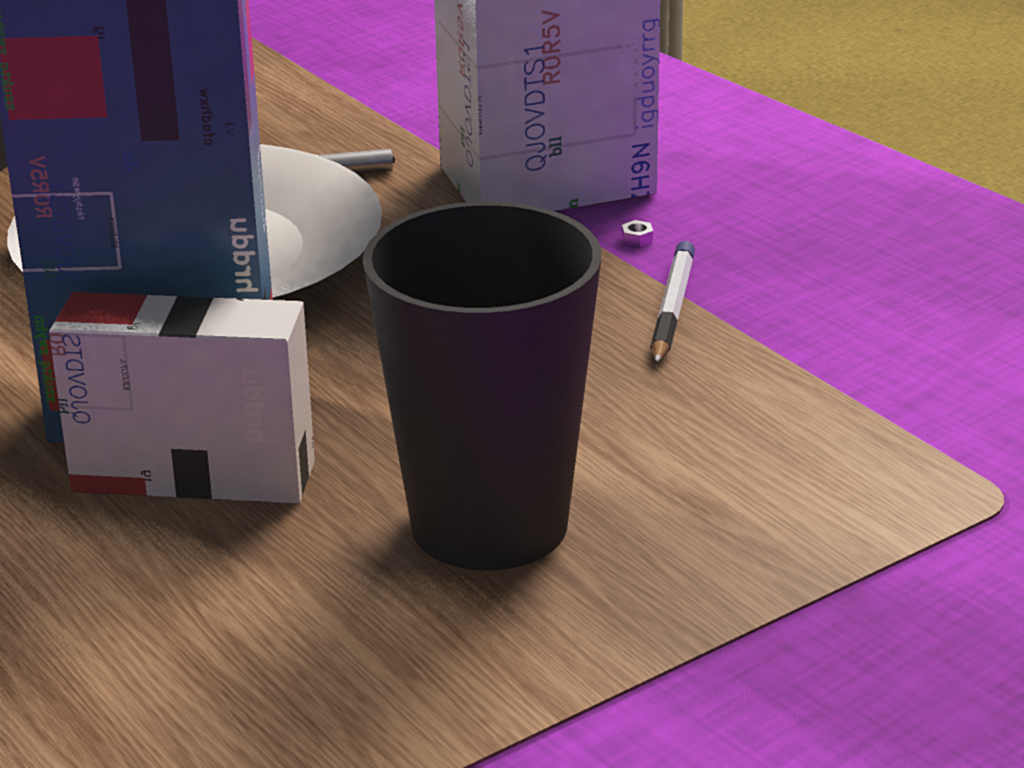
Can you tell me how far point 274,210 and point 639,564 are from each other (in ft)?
1.040

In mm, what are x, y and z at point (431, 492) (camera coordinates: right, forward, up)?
(-28, 807, -38)

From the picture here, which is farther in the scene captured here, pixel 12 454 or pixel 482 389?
pixel 12 454

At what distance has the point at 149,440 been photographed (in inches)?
33.51

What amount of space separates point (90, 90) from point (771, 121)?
42.9 cm

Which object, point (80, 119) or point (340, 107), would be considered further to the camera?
point (340, 107)

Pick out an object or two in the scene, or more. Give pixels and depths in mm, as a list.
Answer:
- pencil (672, 299): 972 mm
- box (184, 396): 839 mm

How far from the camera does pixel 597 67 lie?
3.389 feet

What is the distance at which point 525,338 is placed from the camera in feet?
2.501

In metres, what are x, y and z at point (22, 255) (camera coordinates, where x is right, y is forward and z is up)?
(-0.181, 0.855, 0.048)

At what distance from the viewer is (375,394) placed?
0.926 metres

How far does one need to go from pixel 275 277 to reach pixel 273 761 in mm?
317

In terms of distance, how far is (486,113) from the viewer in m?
1.026

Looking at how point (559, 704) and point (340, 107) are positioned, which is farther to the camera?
point (340, 107)

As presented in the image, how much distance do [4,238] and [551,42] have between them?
0.864 feet

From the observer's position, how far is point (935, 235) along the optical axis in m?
1.039

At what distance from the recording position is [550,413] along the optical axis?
2.585 ft

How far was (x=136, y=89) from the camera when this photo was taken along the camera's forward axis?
2.699ft
